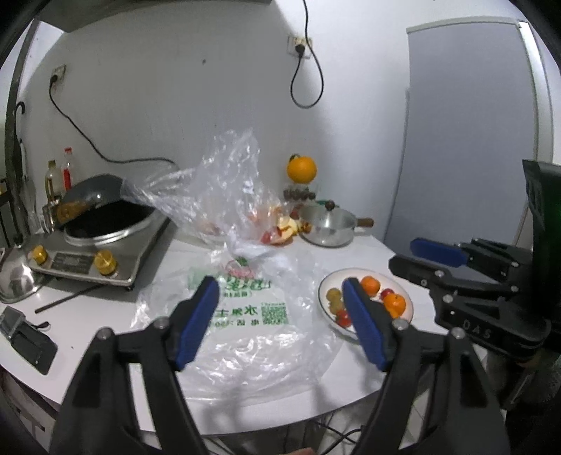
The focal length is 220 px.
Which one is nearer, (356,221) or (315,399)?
(315,399)

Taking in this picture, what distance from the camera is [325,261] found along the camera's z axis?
1.579ft

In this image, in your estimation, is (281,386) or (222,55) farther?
(222,55)

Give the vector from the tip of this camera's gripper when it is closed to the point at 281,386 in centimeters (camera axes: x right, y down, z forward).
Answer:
(0.4, 15.9, 7.6)

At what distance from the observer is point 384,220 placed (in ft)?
3.224

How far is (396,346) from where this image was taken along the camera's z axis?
0.203 feet

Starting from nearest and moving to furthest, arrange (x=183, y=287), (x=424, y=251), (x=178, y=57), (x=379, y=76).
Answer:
(x=424, y=251), (x=183, y=287), (x=178, y=57), (x=379, y=76)

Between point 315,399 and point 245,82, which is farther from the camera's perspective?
point 245,82

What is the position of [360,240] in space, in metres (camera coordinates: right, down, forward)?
(0.241, 0.041, 0.597)

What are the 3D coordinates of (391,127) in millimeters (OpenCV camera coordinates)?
(509, -443, 796)

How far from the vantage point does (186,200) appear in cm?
50.2

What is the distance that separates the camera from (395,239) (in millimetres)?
708

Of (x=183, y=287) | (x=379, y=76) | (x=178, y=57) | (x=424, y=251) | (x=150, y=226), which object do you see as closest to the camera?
(x=424, y=251)

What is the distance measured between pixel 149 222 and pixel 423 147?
0.800 m

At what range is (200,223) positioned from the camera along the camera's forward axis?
479 mm

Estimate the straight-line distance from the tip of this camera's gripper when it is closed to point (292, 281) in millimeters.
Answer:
268

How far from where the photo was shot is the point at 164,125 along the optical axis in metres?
0.582

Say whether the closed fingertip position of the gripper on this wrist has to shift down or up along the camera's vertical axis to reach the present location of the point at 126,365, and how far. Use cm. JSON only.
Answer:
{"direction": "down", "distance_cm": 2.3}

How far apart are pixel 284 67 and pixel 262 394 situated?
856 millimetres

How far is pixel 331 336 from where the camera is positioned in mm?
282

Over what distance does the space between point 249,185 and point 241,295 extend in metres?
0.252

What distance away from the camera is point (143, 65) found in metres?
0.461

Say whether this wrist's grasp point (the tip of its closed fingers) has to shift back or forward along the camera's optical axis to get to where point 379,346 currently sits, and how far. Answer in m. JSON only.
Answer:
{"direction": "back", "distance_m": 0.067}

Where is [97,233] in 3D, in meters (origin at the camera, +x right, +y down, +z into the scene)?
(-0.365, 0.016, 0.319)

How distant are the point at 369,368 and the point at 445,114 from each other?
680mm

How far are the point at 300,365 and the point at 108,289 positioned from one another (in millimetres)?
372

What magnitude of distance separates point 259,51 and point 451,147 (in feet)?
2.261
